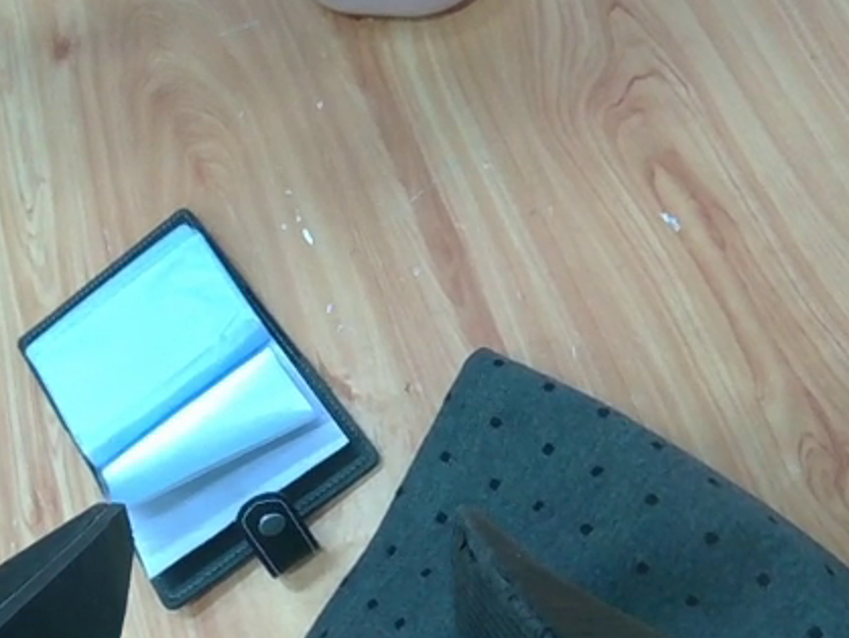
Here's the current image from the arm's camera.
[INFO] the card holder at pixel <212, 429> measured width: 0.100 metres
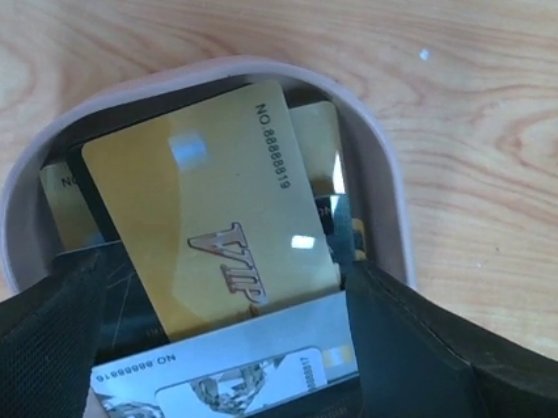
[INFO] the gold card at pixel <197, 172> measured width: 0.054 metres
